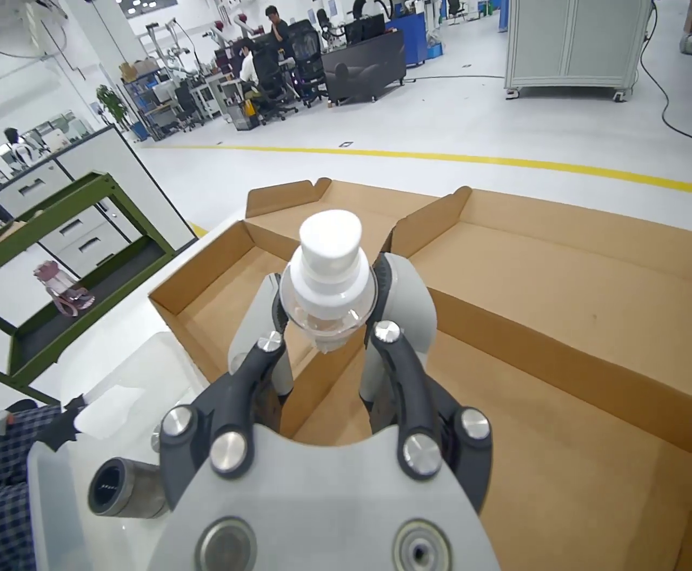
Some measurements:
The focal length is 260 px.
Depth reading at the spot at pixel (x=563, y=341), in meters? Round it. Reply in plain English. About 0.2 metres.
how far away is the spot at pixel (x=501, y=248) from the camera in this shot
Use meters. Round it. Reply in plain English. About 0.3 metres from the camera.
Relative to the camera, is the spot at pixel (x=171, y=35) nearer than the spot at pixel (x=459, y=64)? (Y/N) N
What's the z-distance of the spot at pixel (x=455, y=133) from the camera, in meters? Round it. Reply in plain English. It's 2.0 metres away.
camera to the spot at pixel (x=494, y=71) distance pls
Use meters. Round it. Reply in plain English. Roughly 3.0 metres.
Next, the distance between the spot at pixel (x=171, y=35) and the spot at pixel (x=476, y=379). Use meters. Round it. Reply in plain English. That's roughly 7.6 metres.
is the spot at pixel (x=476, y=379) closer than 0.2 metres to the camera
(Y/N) N
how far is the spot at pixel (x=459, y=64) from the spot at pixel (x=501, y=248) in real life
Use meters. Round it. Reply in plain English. My estimate is 4.9 metres.
